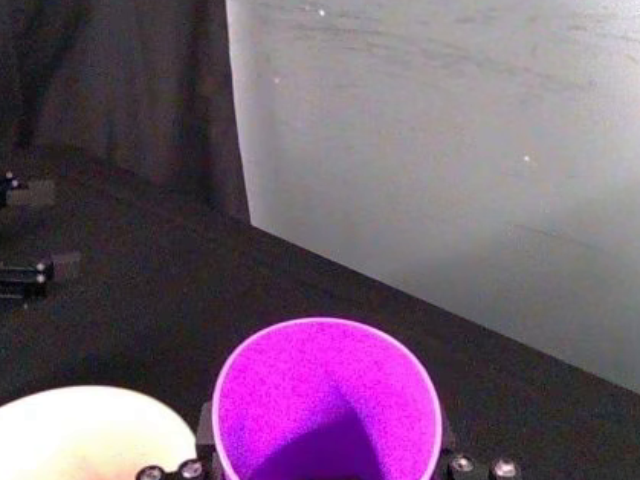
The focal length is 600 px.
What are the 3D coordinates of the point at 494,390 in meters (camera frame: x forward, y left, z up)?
(0.444, -0.123, -0.107)

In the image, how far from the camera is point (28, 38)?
2.643 ft

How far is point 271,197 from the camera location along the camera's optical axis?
105.1 cm

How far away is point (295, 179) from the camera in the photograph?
99.6 centimetres

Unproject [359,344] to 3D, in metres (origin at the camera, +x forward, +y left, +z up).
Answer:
(0.160, -0.010, -0.027)

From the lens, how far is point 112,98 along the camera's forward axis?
902 mm

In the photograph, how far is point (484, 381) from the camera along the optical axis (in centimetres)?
45.1

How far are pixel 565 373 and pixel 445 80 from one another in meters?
0.428

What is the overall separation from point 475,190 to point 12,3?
67.3 centimetres

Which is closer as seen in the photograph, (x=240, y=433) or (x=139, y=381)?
(x=240, y=433)

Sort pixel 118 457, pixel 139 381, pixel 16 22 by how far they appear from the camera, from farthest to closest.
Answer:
pixel 16 22 > pixel 139 381 > pixel 118 457

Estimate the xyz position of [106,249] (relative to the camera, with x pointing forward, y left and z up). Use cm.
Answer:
(59.9, 21.7, -1.0)

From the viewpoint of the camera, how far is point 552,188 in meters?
0.733

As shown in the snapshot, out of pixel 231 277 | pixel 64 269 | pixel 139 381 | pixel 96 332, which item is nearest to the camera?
pixel 64 269

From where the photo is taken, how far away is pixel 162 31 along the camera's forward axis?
875 millimetres

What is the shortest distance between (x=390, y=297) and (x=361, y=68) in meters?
0.413

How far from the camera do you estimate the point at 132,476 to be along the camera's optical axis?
1.080 ft

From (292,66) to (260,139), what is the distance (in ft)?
0.502

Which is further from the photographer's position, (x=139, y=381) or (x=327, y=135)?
(x=327, y=135)

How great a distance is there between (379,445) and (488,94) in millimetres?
643

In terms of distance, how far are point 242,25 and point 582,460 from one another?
787 millimetres

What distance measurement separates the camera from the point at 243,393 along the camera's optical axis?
0.519ft

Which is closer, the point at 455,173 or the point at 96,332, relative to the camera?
the point at 96,332
